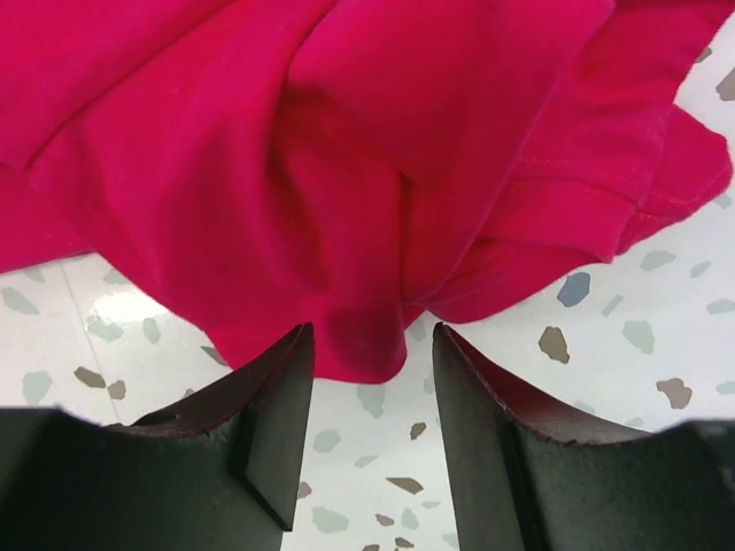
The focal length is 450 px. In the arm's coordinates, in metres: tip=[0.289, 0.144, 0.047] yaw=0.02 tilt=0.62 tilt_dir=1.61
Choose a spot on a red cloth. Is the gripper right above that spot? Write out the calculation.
Red cloth: at (350, 167)
Going straight down, the gripper lands at: (372, 330)
Offset right in the image ≈ -0.005 m
Offset up in the image ≈ 0.054 m
Image right, in the arm's axes = (cos(yaw), sin(yaw)) = (cos(0.02), sin(0.02)) = (1.000, 0.020)
Image up, in the arm's axes = (-sin(yaw), cos(yaw)) = (-0.020, 1.000)
Move = offset right × image right + offset up × image up = -0.005 × (1.000, 0.020) + 0.054 × (-0.020, 1.000) = (-0.006, 0.054) m
Goal = tip + move = (0.289, 0.144) + (-0.006, 0.054) = (0.283, 0.198) m
Length of the move = √((-0.006)² + 0.054²) = 0.054 m
Lined up (within 0.02 m)? 0.054 ≥ 0.02, so no
